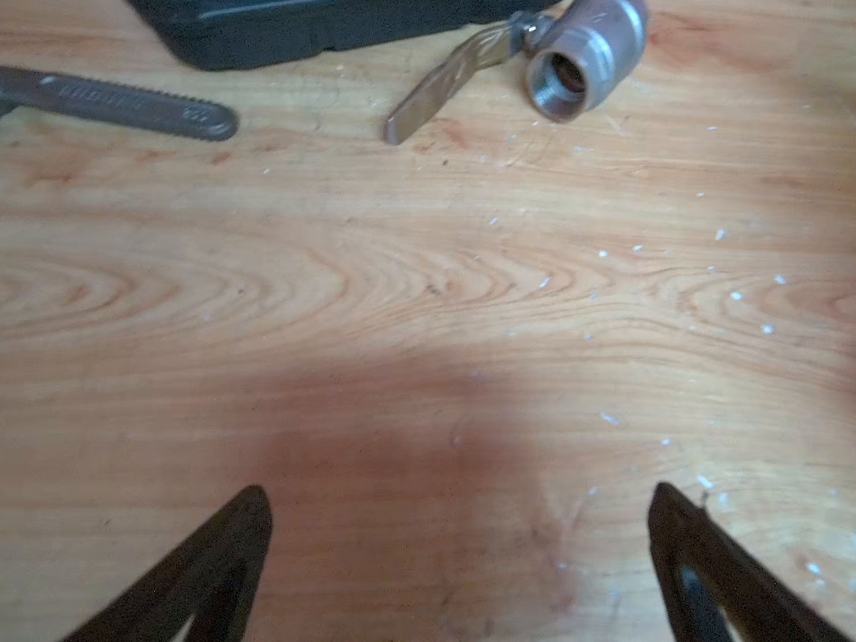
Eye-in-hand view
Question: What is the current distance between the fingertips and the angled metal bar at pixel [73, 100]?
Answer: Estimated at 23.7cm.

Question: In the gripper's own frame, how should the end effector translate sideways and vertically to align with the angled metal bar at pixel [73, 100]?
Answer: It's 17.7cm to the left and 7.9cm up.

